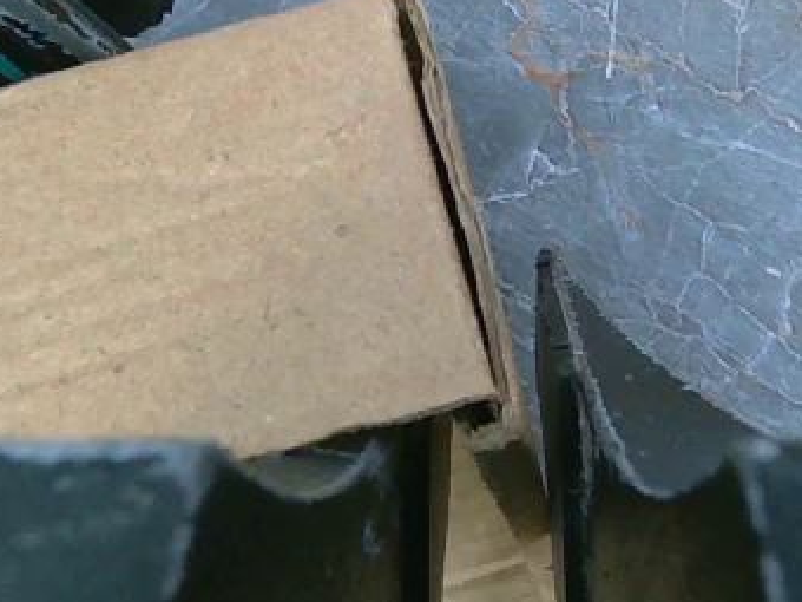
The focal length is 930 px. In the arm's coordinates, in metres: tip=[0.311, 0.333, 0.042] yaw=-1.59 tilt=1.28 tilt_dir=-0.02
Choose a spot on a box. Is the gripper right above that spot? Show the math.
Box: pixel (215, 237)
Spot straight below the gripper: (497, 322)
Gap right in the picture ~ -0.025 m
Gap up in the picture ~ -0.012 m (as if seen from straight overhead; perspective puts the point's pixel above the landing spot)
Picture right, in the arm's axes = (cos(yaw), sin(yaw)) = (cos(-1.59), sin(-1.59)) = (-0.019, -1.000)
Picture up, in the arm's axes = (-sin(yaw), cos(yaw)) = (1.000, -0.019)
Move = gap right * picture right + gap up * picture up = -0.025 * (-0.019, -1.000) + (-0.012) * (1.000, -0.019) = (-0.012, 0.025) m
Target = tip + move = (0.311, 0.333) + (-0.012, 0.025) = (0.299, 0.358) m
Length of the move = sqrt((-0.012)**2 + 0.025**2) = 0.028 m
Lined up (within 0.02 m)? 0.028 >= 0.02, so no
